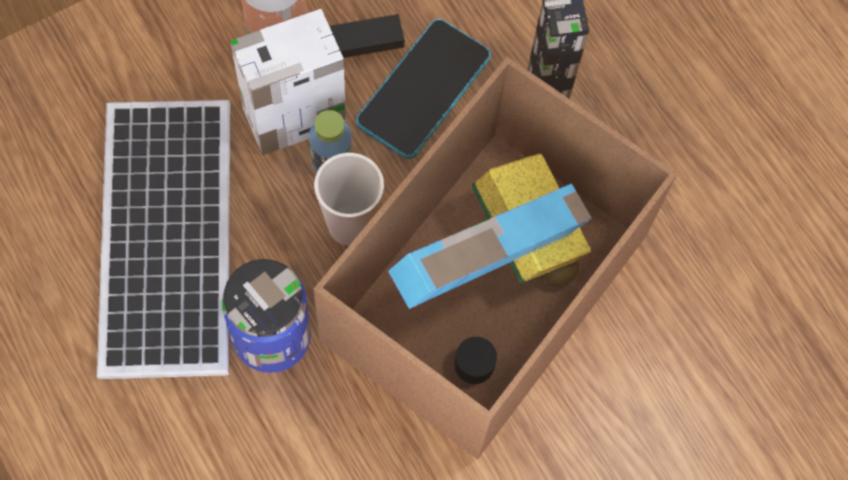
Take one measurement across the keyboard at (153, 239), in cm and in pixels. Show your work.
Physical size ≈ 12.9 cm
Edge pixels: (102, 239), (228, 239)
Apparent size = 228 - 102 = 126 px
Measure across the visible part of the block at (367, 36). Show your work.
Physical size ≈ 3.7 cm
Edge pixels: (364, 20), (370, 52)
Apparent size = √((370 - 364)² + (52 - 20)²) = 33 px
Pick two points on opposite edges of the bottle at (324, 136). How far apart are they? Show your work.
Physical size ≈ 4.3 cm
Edge pixels: (315, 119), (335, 155)
Apparent size = √((335 - 315)² + (155 - 119)²) = 41 px
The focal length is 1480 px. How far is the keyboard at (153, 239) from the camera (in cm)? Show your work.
Distance from the camera = focal length · physical size / apparent size = 1480 · 12.9 / 126 = 151.5 cm
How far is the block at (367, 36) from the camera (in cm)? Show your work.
Distance from the camera = focal length · physical size / apparent size = 1480 · 3.7 / 33 = 165.9 cm
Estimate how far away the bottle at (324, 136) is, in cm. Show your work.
Distance from the camera = focal length · physical size / apparent size = 1480 · 4.3 / 41 = 155.2 cm
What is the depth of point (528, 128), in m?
1.524
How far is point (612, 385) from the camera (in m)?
1.504
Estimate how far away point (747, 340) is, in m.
1.525
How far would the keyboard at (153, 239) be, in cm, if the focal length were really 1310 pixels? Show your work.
Distance from the camera = focal length · physical size / apparent size = 1310 · 12.9 / 126 = 134.1 cm
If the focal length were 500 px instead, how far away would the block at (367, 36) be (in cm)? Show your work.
Distance from the camera = focal length · physical size / apparent size = 500 · 3.7 / 33 = 56.1 cm
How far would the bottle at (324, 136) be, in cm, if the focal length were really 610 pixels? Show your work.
Distance from the camera = focal length · physical size / apparent size = 610 · 4.3 / 41 = 64.0 cm
